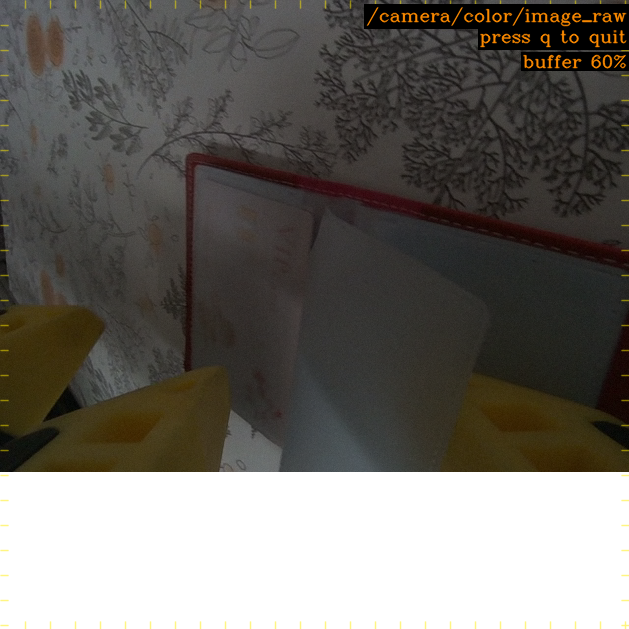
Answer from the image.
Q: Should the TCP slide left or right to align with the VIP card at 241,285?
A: left
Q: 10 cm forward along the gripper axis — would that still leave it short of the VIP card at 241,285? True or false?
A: false
